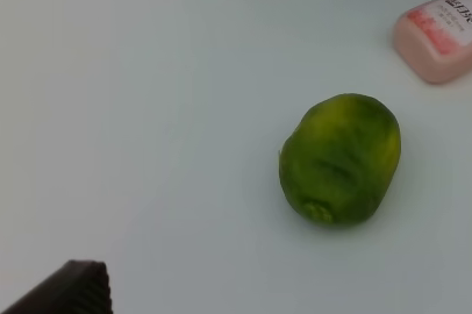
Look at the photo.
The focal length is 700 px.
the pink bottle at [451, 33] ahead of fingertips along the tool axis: 31.4cm
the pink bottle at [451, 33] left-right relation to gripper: right
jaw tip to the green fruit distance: 23.4cm
